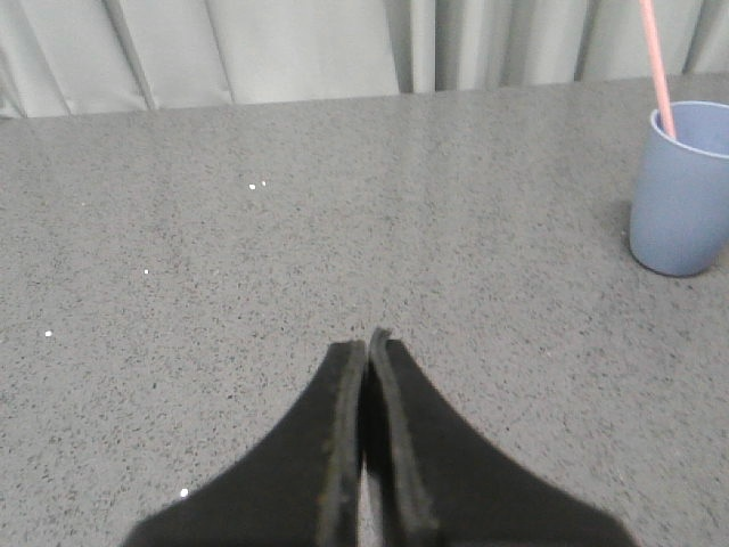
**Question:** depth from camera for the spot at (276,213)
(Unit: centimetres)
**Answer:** The spot at (276,213) sits about 48.1 cm away.

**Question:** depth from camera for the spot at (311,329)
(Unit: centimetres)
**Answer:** The spot at (311,329) sits about 37.4 cm away.

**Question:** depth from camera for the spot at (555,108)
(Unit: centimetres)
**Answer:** The spot at (555,108) sits about 62.4 cm away.

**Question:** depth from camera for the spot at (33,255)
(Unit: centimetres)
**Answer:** The spot at (33,255) sits about 44.5 cm away.

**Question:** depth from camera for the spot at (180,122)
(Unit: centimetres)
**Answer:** The spot at (180,122) sits about 61.8 cm away.

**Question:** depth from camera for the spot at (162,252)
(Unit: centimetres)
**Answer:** The spot at (162,252) sits about 44.3 cm away.

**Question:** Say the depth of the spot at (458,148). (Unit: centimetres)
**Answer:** That's 56.1 cm.

